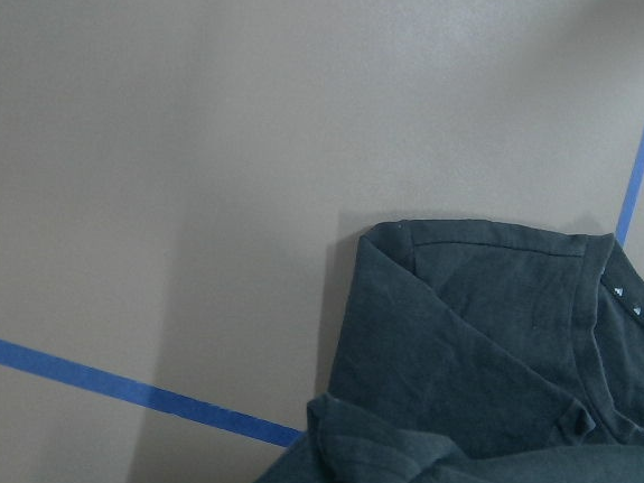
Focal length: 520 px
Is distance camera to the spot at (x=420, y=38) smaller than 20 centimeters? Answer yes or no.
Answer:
no
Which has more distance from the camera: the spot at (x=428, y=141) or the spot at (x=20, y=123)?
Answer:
spot at (x=428, y=141)
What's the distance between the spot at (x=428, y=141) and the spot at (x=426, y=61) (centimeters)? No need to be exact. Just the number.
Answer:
5
